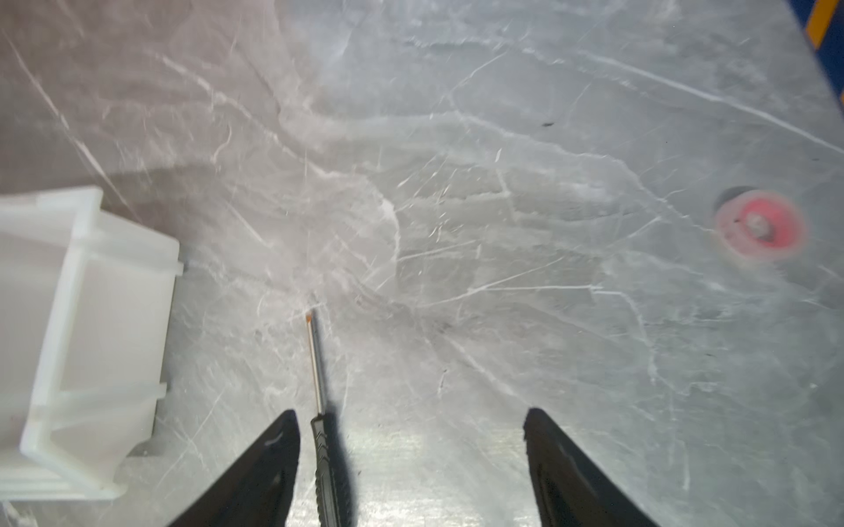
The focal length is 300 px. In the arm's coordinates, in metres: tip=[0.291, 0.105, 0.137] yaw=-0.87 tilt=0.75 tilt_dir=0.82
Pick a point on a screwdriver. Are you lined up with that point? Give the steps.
Screwdriver: at (332, 484)
Going straight down, the gripper lands at: (434, 386)
Gap right in the image ≈ -0.068 m
Gap up in the image ≈ -0.057 m
Image right, in the arm's axes = (cos(yaw), sin(yaw)) = (cos(-0.87), sin(-0.87)) = (0.645, -0.764)
Image up, in the arm's axes = (-sin(yaw), cos(yaw)) = (0.764, 0.645)
Move = gap right * image right + gap up * image up = -0.068 * (0.645, -0.764) + (-0.057) * (0.764, 0.645) = (-0.087, 0.015) m
Goal = tip + move = (0.291, 0.105) + (-0.087, 0.015) = (0.204, 0.120) m
Distance to move = sqrt((-0.087)^2 + 0.015^2) = 0.088 m
Lined up (within 0.02 m)? 0.088 >= 0.02, so no
